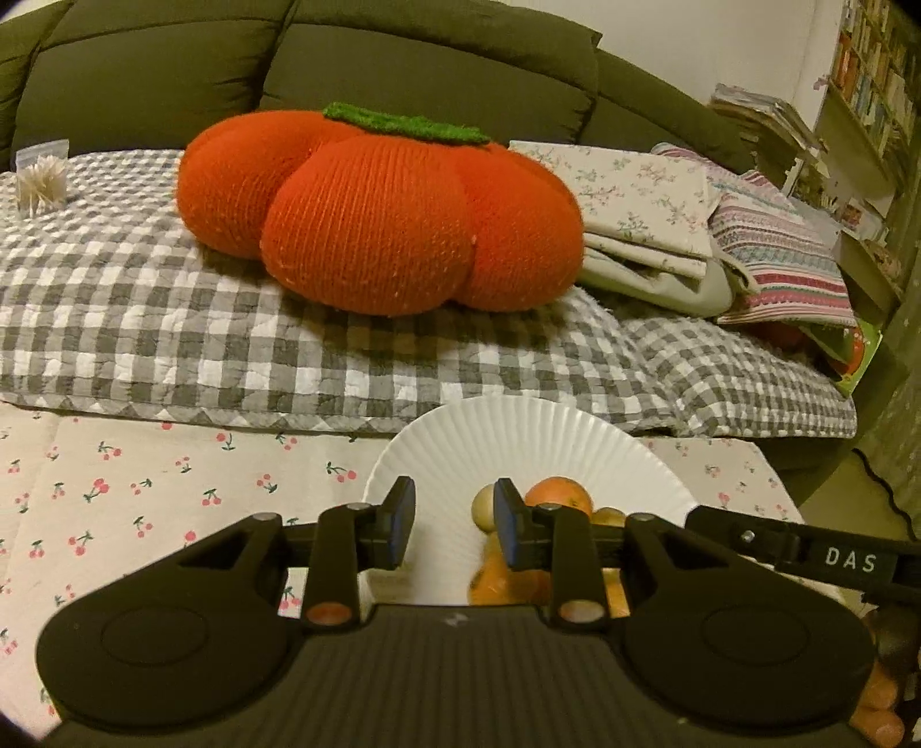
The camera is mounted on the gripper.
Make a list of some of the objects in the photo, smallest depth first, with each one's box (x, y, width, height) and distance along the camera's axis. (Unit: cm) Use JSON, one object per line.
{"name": "gray checkered quilt", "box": [0, 151, 856, 286], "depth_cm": 20.8}
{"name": "orange pumpkin cushion", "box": [177, 110, 406, 206], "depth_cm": 22.1}
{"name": "orange fruit", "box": [524, 476, 69, 41], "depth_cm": 22.5}
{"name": "white paper plate", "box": [364, 396, 333, 209], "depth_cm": 24.2}
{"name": "folded floral fabric", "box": [584, 233, 123, 47], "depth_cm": 45.1}
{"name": "striped knit fabric", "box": [653, 144, 203, 183], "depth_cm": 45.2}
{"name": "folded floral fabric", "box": [509, 141, 209, 119], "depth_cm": 47.2}

